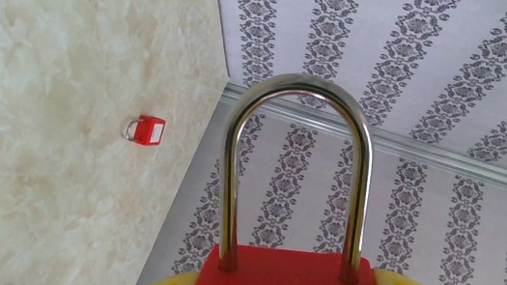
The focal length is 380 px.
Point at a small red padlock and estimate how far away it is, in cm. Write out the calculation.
Position in the image: (148, 129)
Endpoints: (140, 144), (147, 114)
Size in the image = √((147 − 140)² + (144 − 114)²) = 31 px
Actual size ≈ 4.1 cm
Distance = focal length × actual size / size in the image = 380 × 4.1 / 31 = 50.3 cm
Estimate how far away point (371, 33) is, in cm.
63.9
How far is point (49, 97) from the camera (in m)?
0.336
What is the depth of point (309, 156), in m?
0.889
